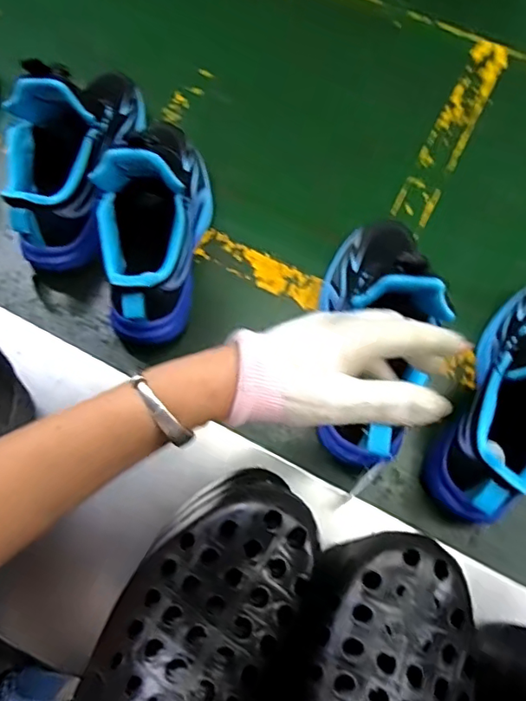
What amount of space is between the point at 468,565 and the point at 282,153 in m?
0.519

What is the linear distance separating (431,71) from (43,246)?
0.534 metres

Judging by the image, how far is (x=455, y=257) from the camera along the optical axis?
60.8 centimetres

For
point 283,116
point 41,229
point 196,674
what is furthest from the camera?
point 283,116

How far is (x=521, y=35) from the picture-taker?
28.50 inches

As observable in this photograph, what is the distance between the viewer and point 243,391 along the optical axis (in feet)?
0.954

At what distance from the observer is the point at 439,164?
25.61 inches

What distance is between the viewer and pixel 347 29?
0.726 meters

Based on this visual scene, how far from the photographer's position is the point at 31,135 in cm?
52.2

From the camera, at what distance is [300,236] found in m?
0.735

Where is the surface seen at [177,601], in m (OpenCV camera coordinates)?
(-0.043, 0.126, 0.266)

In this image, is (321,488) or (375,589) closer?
(375,589)

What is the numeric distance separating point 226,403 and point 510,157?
1.765ft

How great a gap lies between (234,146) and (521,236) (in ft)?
1.153

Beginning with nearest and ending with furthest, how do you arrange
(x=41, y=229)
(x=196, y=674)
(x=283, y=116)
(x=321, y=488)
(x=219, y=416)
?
(x=196, y=674), (x=219, y=416), (x=41, y=229), (x=321, y=488), (x=283, y=116)

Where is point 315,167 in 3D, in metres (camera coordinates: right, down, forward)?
(0.067, -0.236, 0.712)

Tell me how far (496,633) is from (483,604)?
3.84 inches

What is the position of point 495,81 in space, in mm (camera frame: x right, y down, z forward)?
(290, -337, 704)

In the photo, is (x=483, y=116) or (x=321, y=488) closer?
(x=321, y=488)

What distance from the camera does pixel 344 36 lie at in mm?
723

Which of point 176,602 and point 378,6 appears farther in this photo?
point 378,6

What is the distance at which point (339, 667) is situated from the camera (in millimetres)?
246

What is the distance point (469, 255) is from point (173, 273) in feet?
1.090
